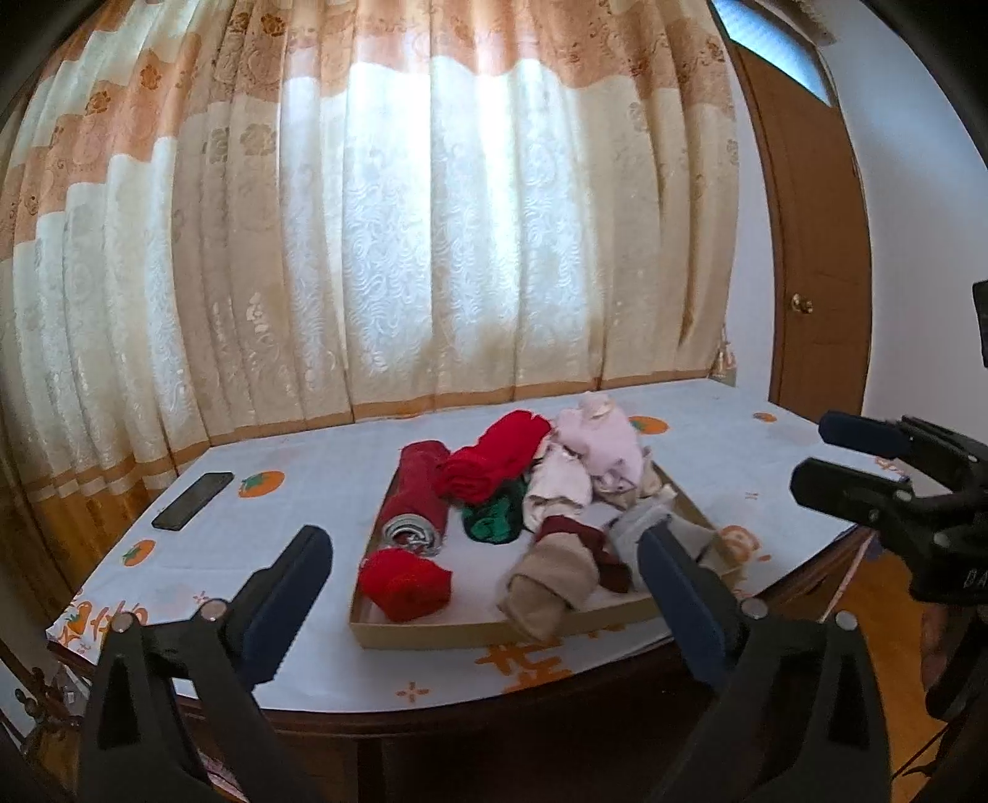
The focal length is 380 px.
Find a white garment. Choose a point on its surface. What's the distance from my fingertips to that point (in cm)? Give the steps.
Where the fingertips would meet: pixel (482, 520), depth ≈ 13.1 cm
White garment: pixel (560, 489), depth ≈ 33.4 cm
Ahead = object depth − fingertip depth = 33.4 − 13.1 = 20.3 cm
Right of the fingertips ≈ 7.1 cm
Down from the fingertips ≈ 2.6 cm
Straight-line distance = √(ahead² + right² + down²) = √(20.3² + 7.1² + 2.6²) = 21.7 cm
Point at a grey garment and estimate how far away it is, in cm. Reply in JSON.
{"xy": [646, 514], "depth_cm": 29.3}
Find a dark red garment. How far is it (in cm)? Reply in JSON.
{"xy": [615, 575], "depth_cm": 26.7}
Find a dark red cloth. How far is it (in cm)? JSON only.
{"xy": [399, 581], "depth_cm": 24.9}
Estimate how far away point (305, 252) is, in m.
0.53
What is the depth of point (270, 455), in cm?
57.2
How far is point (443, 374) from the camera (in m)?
0.69
